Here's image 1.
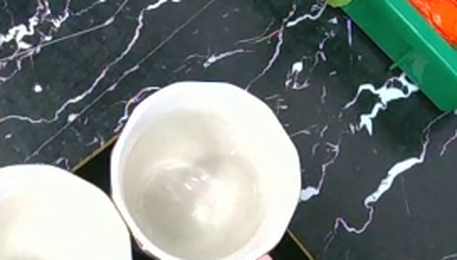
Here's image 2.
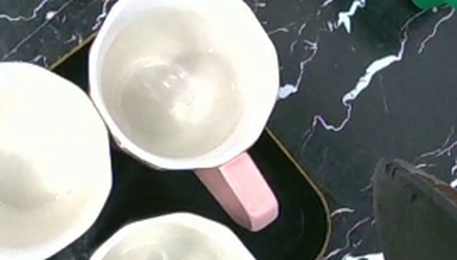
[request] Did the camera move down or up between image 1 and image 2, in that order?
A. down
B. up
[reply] A
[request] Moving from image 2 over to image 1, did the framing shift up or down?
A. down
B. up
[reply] B
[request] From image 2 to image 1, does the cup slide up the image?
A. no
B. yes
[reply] A
